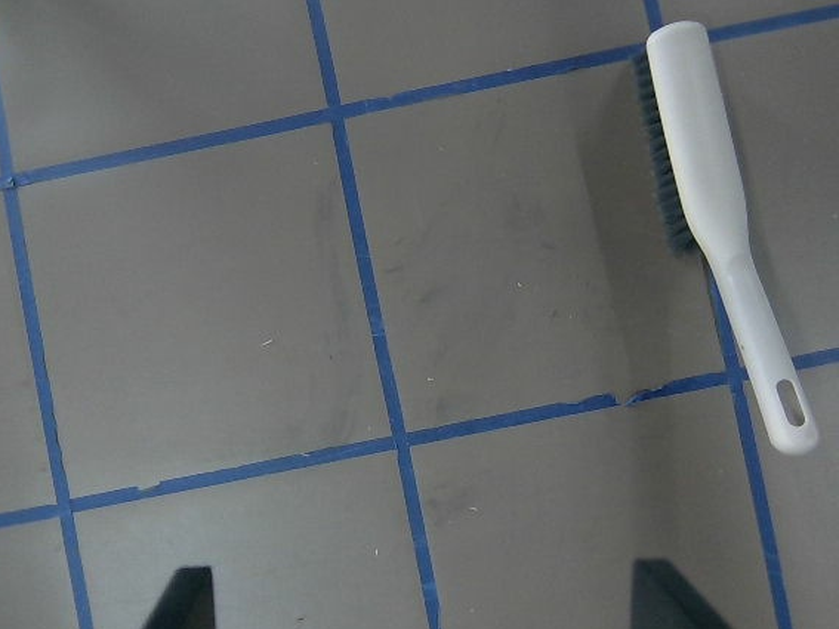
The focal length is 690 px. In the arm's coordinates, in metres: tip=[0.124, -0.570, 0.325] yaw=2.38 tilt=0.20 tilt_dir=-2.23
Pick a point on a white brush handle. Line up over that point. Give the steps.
White brush handle: at (688, 96)
Going straight down, the gripper lands at: (401, 456)
Error right in the picture ≈ 0.185 m
Error up in the picture ≈ 0.226 m
Picture right, in the arm's axes = (cos(yaw), sin(yaw)) = (cos(2.38), sin(2.38)) = (-0.724, 0.690)
Picture up, in the arm's axes = (-sin(yaw), cos(yaw)) = (-0.690, -0.724)
Move = error right × picture right + error up × picture up = 0.185 × (-0.724, 0.690) + 0.226 × (-0.690, -0.724) = (-0.290, -0.036) m
Goal = tip + move = (0.124, -0.570) + (-0.290, -0.036) = (-0.166, -0.606) m
Distance to move = √((-0.290)² + (-0.036)²) = 0.292 m
Lined up to begin with (within 0.02 m)? 0.292 ≥ 0.02, so no
